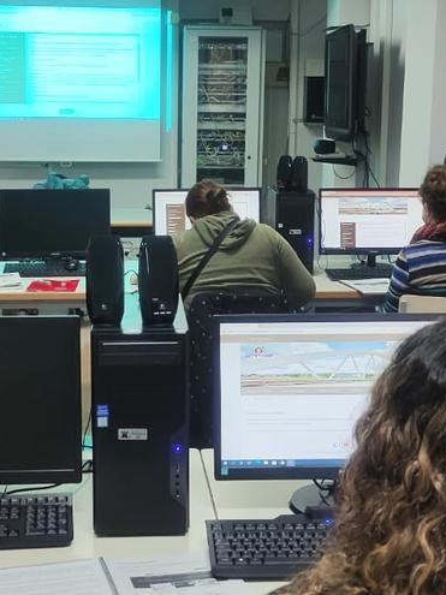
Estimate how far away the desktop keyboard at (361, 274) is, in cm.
436.7
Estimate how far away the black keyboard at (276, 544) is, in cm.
158.2
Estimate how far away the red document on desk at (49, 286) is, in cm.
419.9
